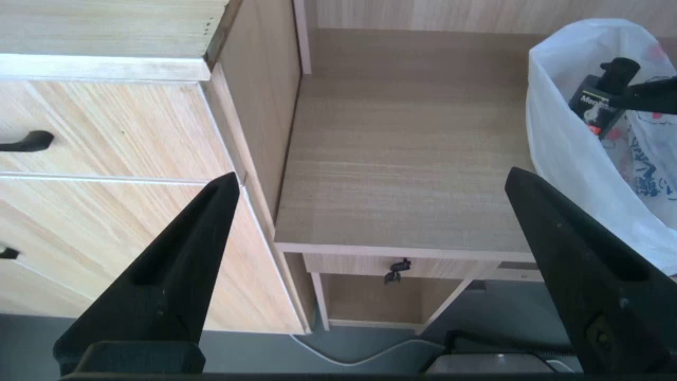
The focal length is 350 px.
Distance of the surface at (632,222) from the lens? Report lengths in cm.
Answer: 34.9cm
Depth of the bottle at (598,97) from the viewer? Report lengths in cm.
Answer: 43.1cm
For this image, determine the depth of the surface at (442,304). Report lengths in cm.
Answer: 72.7cm
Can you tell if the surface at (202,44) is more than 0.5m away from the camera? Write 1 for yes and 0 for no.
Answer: 0
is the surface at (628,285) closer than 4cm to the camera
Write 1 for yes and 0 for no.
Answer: 0
